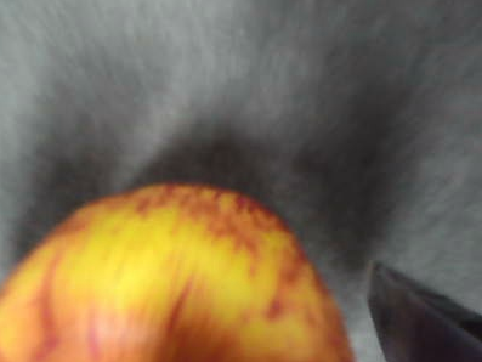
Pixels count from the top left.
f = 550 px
**Distance of the apple located at (162, 332) from the lens?
A. 6.1 inches
B. 3.0 inches**
B. 3.0 inches

